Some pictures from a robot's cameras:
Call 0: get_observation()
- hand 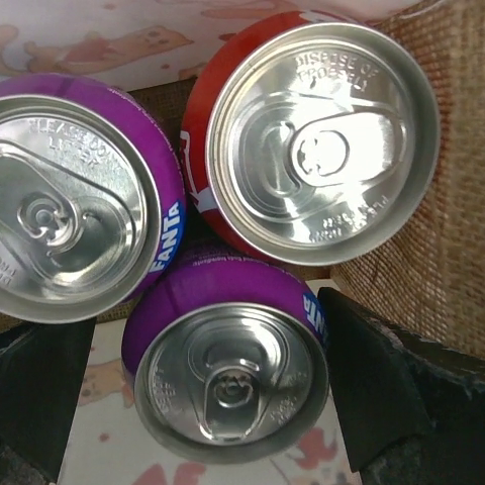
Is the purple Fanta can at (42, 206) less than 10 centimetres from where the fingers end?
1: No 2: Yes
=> 2
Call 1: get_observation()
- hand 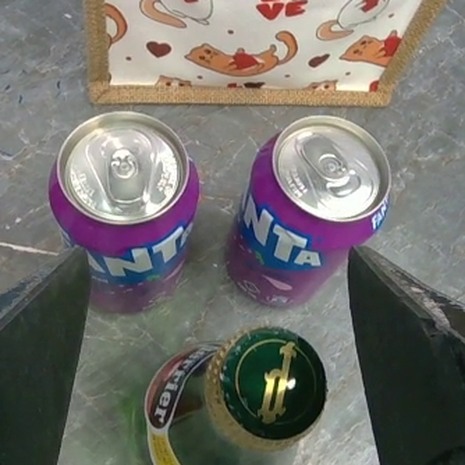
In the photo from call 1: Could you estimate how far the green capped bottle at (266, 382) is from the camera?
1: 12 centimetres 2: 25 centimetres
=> 1
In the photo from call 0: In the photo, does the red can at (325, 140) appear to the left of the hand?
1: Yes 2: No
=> 2
